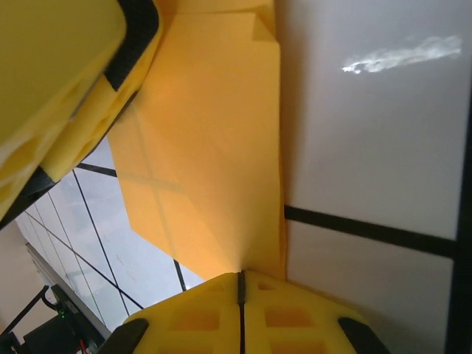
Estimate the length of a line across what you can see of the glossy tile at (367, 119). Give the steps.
Actual size ≈ 3.2 cm
Edges: (281, 119), (466, 119)
Apparent size = 466 − 281 = 185 px
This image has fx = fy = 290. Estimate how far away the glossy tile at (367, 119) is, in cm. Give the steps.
Distance from the camera = focal length × actual size / apparent size = 290 × 3.2 / 185 = 5.0 cm
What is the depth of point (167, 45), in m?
0.077
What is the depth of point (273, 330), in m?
0.059
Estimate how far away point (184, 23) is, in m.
0.071
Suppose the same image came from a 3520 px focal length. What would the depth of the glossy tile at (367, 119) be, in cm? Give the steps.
Distance from the camera = focal length × actual size / apparent size = 3520 × 3.2 / 185 = 60.9 cm
